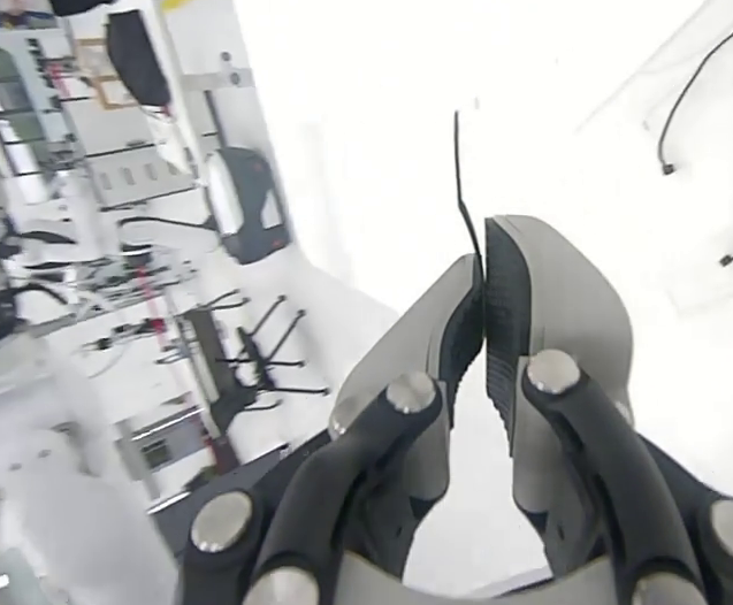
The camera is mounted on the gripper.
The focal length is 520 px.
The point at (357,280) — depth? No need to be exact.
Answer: 25 in
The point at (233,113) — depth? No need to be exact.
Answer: 129 in
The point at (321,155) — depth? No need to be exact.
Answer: 23 in
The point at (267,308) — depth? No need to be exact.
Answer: 167 in
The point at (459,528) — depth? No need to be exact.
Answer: 100 in
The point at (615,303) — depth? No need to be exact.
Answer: 4 in
